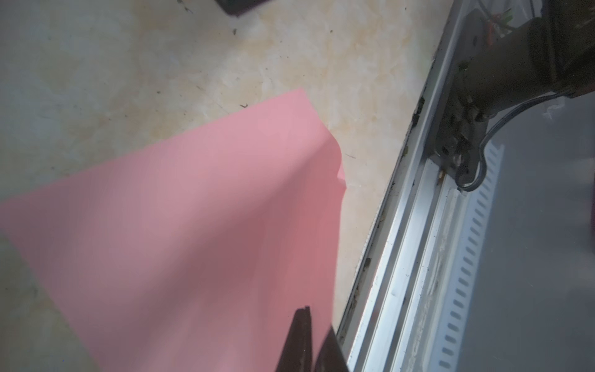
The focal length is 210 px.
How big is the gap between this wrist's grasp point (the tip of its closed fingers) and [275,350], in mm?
76

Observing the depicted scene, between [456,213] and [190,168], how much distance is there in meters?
0.256

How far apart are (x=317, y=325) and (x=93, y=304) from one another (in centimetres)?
12.5

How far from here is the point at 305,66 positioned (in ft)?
0.561

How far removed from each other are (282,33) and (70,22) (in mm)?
127

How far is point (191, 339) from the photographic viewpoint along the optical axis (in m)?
0.131

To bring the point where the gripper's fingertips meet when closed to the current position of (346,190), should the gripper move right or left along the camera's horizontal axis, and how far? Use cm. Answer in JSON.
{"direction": "right", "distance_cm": 3.6}

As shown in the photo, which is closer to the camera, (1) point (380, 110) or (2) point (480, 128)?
(1) point (380, 110)

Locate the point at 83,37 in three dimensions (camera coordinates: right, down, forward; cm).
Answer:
(-12.5, -8.4, 11.8)

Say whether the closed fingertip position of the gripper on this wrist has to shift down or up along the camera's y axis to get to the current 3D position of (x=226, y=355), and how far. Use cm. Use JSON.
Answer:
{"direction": "down", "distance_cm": 4.9}

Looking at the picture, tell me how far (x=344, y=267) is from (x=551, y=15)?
0.811ft

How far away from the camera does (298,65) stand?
16.9 centimetres

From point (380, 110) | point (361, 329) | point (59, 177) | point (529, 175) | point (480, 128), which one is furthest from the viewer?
point (529, 175)

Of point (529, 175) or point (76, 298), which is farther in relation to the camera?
point (529, 175)

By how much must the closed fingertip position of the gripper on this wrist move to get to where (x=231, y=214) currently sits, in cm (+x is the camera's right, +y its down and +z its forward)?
(-5.0, -3.9, 4.7)

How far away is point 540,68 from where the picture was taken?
0.176 m

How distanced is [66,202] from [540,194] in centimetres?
49.3

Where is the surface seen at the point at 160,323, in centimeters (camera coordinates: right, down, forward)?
(-8.7, 7.2, 12.6)

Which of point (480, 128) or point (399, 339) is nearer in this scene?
point (399, 339)

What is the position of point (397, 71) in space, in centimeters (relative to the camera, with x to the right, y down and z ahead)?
(9.5, -11.8, 21.1)

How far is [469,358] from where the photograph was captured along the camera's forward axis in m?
0.218

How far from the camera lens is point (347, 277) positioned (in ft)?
0.570

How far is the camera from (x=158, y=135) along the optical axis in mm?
128

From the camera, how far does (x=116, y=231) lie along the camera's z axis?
120mm

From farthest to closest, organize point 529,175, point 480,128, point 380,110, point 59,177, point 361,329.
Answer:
point 529,175
point 480,128
point 380,110
point 361,329
point 59,177

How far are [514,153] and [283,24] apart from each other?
1.069ft

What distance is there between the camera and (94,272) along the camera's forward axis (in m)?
0.115
